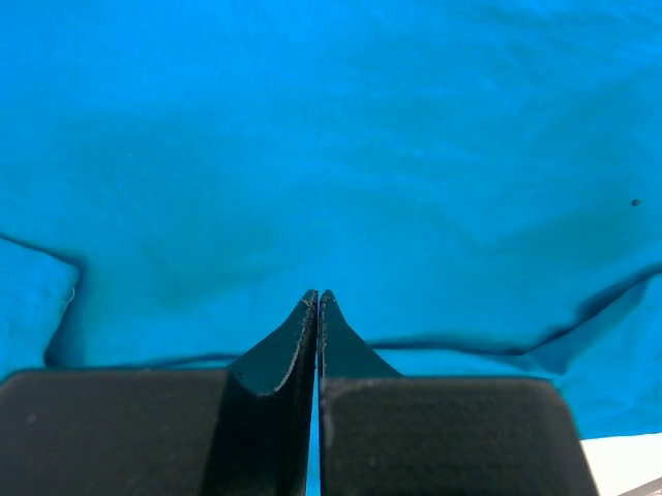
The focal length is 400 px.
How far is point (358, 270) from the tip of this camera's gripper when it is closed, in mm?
59

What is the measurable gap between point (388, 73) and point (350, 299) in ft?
0.35

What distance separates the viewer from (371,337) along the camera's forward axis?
0.714 ft

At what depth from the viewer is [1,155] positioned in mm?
153

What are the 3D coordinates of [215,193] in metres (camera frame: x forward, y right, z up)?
(0.174, -0.053, 0.025)

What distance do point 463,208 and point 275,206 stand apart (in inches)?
3.71

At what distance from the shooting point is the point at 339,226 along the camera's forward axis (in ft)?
0.63

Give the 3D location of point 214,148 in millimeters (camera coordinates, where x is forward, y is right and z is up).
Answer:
(168, -52, 43)

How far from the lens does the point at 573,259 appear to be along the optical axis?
0.758 ft

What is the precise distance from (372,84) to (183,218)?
0.10 metres

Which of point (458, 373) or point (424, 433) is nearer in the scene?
point (424, 433)

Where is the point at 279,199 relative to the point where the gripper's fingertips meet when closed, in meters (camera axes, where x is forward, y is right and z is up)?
(0.033, -0.018, 0.047)

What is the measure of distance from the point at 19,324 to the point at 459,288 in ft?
0.69

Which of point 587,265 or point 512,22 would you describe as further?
point 587,265

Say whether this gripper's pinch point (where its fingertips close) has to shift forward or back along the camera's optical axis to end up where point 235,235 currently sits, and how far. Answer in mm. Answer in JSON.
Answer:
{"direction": "forward", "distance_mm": 34}

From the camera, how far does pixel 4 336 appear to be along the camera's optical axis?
0.17 metres

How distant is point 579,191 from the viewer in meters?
0.22

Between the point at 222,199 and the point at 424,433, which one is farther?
the point at 222,199

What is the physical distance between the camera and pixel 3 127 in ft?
0.49

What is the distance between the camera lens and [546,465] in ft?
0.10

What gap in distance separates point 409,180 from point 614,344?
0.19 m

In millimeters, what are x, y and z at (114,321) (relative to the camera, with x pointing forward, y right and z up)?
(184, -103, -32)

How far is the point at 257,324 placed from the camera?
20.0 cm

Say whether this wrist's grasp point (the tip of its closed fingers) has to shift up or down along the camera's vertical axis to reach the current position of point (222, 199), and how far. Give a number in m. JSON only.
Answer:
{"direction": "up", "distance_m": 0.047}

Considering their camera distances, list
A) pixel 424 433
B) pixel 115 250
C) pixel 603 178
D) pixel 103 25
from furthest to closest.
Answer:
pixel 603 178 > pixel 115 250 > pixel 103 25 > pixel 424 433

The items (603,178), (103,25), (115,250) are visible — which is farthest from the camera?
(603,178)

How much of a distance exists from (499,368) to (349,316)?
4.07 inches
